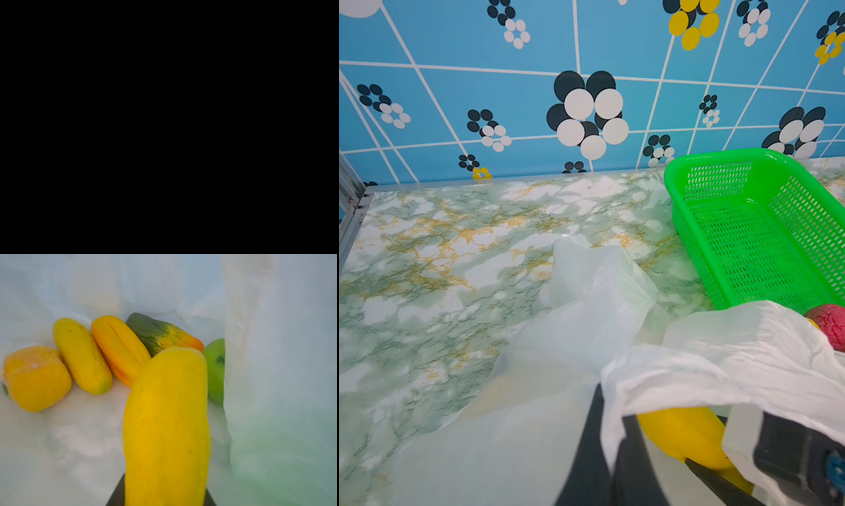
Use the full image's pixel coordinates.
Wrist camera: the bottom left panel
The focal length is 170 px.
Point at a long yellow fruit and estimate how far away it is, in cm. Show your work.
Location: (165, 420)
Opposite edges: (123, 443), (210, 443)
Size in pixels = 210 - 123 = 87 px
Physical size: about 4.0 cm
Depth = focal length * physical size / size in pixels = 170 * 4.0 / 87 = 7.8 cm
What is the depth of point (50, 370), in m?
0.188
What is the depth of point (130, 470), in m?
0.074
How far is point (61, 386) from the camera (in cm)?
19.9
